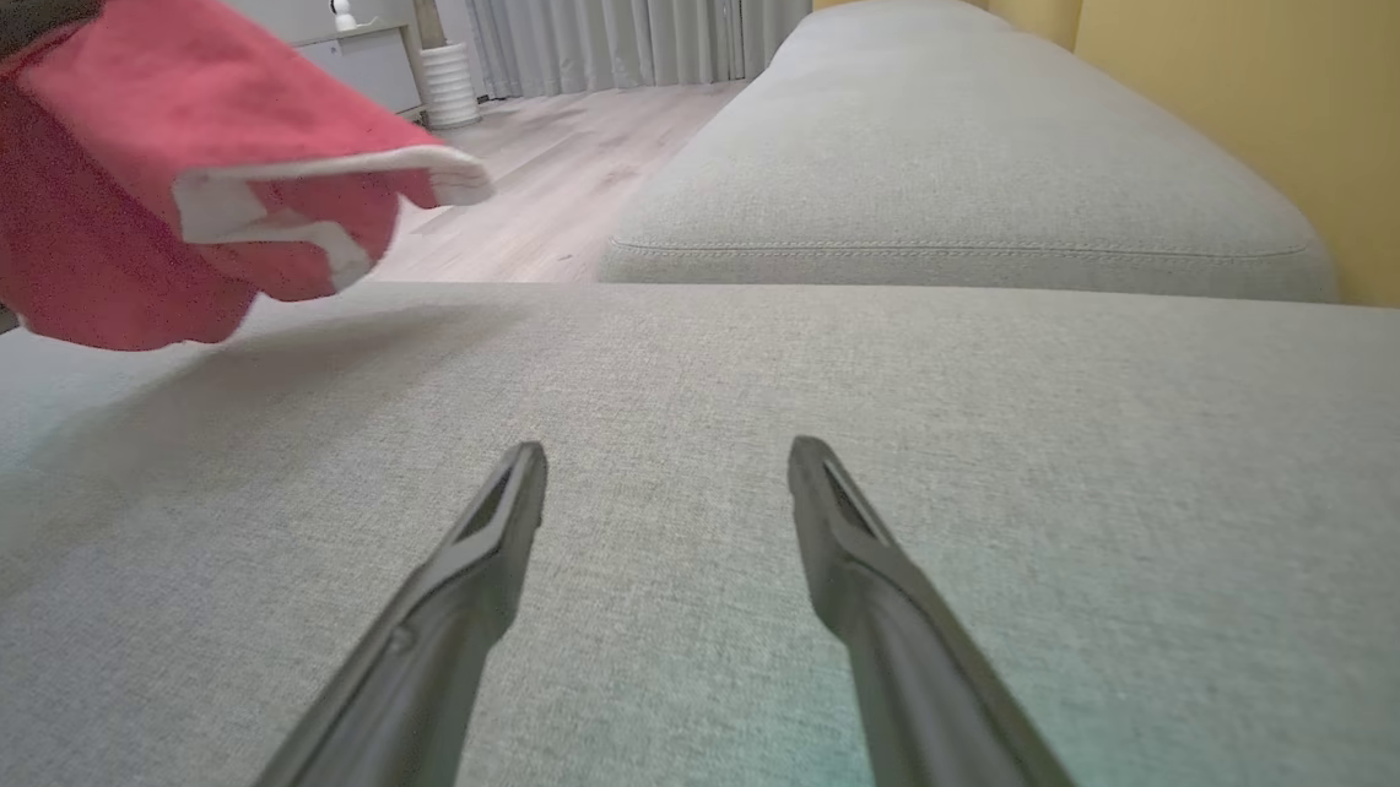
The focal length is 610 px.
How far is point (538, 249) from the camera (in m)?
1.482
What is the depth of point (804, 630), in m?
0.139
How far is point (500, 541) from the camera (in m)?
0.085
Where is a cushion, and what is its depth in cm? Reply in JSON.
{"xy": [976, 410], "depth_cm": 19.8}
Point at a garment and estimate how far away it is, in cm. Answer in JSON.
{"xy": [118, 166], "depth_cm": 20.1}
